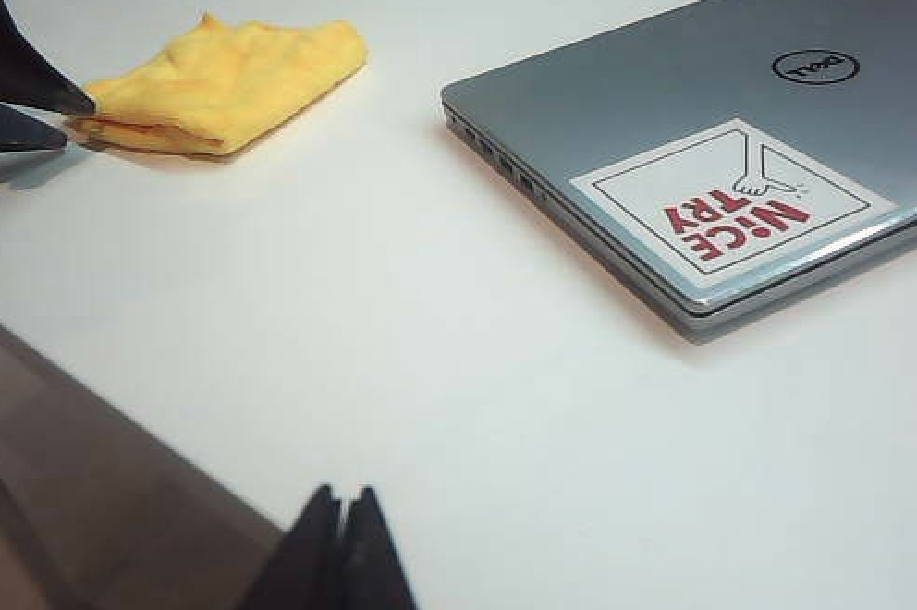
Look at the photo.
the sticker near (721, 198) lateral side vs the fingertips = right
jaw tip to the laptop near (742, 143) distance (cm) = 32.8
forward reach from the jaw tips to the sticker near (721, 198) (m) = 0.236
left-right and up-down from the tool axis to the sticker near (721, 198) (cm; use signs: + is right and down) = 12.6, 10.1
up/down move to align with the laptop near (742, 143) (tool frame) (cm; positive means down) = 9.7
